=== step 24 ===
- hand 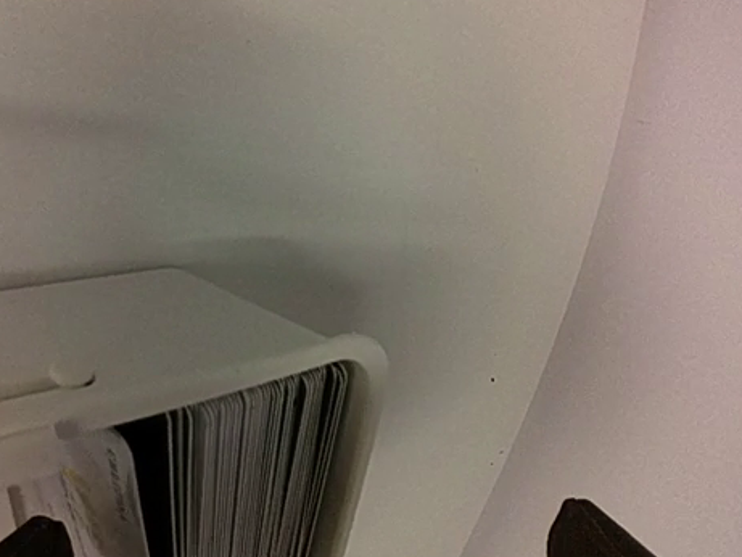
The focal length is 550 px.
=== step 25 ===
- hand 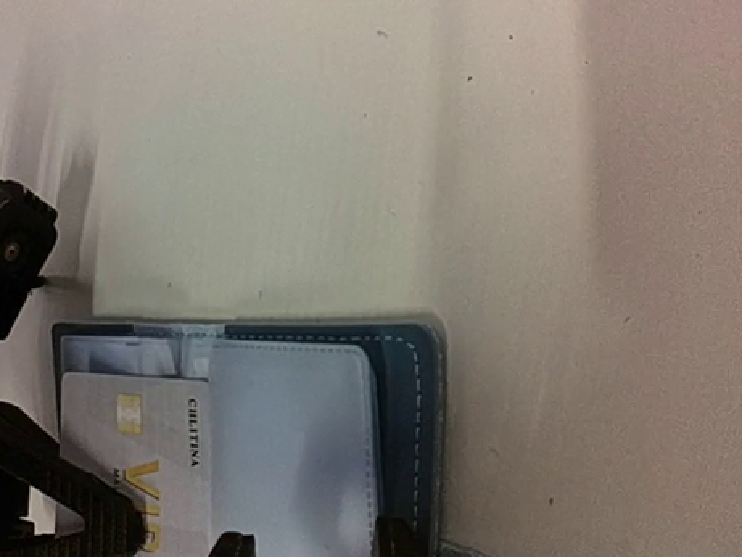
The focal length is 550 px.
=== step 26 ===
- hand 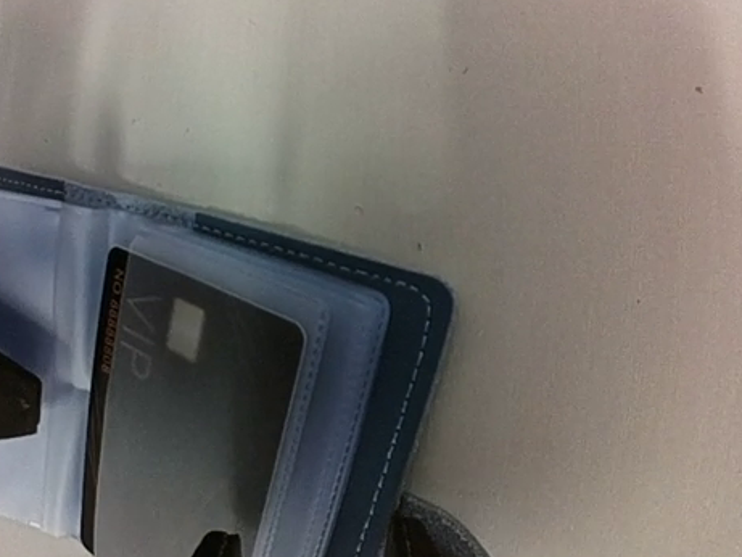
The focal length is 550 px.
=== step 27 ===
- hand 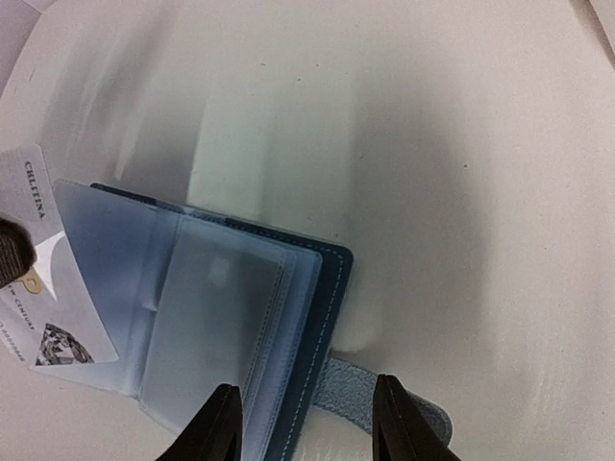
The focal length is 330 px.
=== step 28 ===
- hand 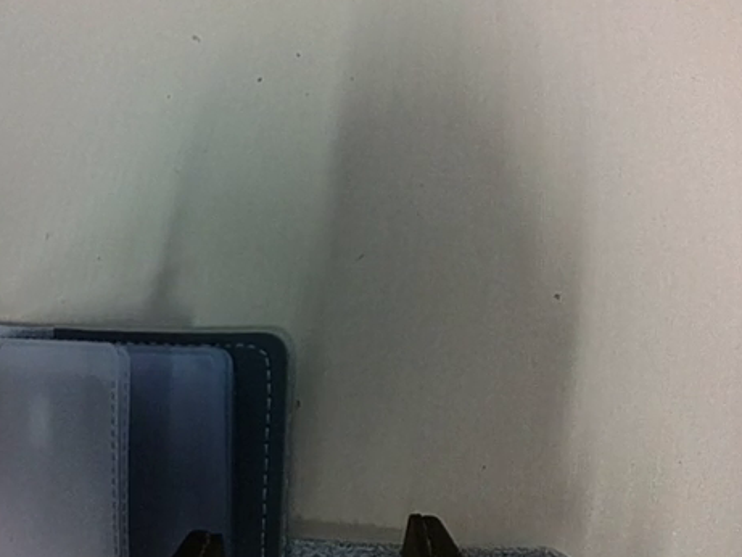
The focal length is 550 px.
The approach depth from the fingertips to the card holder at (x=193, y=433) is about 21 mm.
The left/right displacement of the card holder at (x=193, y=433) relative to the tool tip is 21 mm to the left.
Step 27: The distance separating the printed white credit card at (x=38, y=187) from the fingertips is 104 mm.
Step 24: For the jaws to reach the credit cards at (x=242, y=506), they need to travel 11 mm to the left, 1 mm up and 11 mm forward.
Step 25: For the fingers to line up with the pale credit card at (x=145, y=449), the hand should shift 42 mm to the left.
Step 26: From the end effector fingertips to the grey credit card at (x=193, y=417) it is 35 mm.
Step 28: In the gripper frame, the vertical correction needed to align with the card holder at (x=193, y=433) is 11 mm up.
